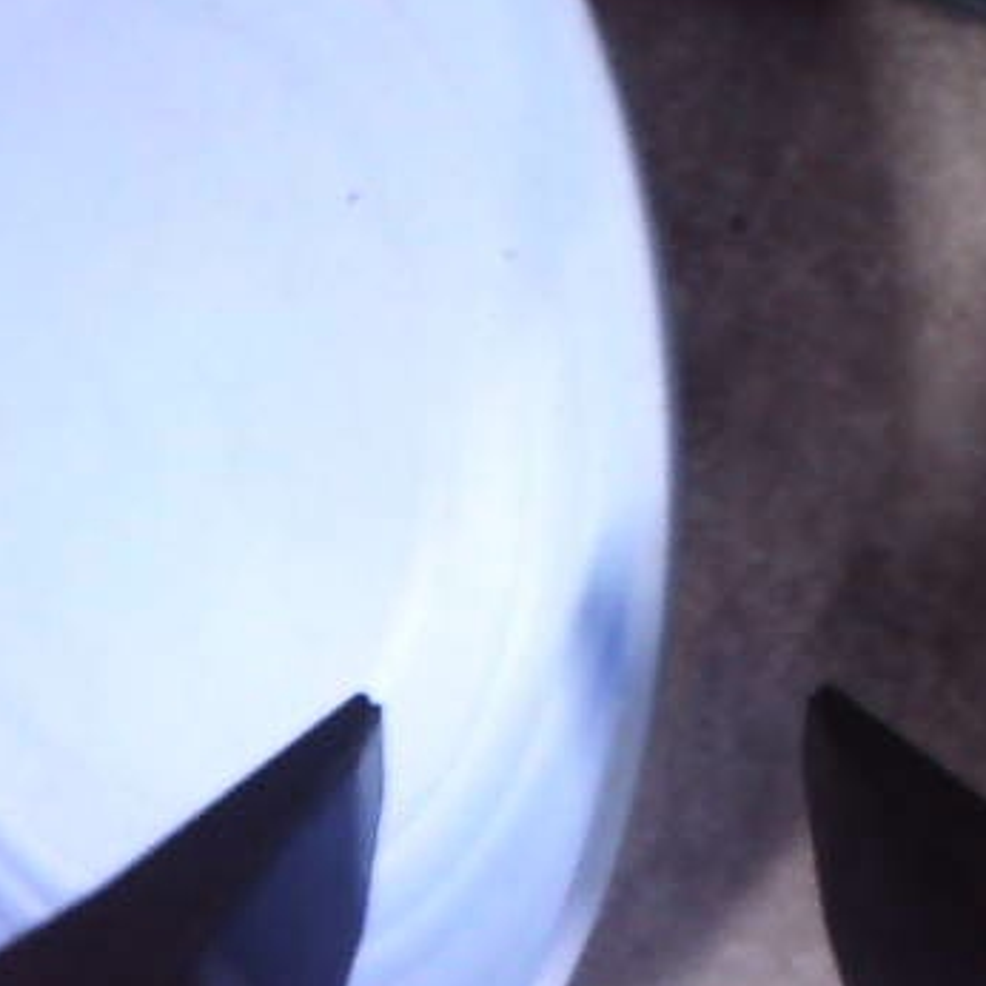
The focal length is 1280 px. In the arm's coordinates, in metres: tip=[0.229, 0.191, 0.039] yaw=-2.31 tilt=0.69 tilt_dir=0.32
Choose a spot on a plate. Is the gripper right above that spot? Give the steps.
Plate: at (161, 363)
Spot straight below the gripper: (666, 703)
Gap right in the image ≈ -0.074 m
Gap up in the image ≈ 0.034 m
Image right, in the arm's axes = (cos(yaw), sin(yaw)) = (cos(-2.31), sin(-2.31)) = (-0.674, -0.739)
Image up, in the arm's axes = (-sin(yaw), cos(yaw)) = (0.739, -0.674)
Move = gap right × image right + gap up × image up = -0.074 × (-0.674, -0.739) + 0.034 × (0.739, -0.674) = (0.075, 0.032) m
Target = tip + move = (0.229, 0.191) + (0.075, 0.032) = (0.304, 0.223) m
Length of the move = √(0.075² + 0.032²) = 0.082 m
Lined up (within 0.02 m)? 0.082 ≥ 0.02, so no
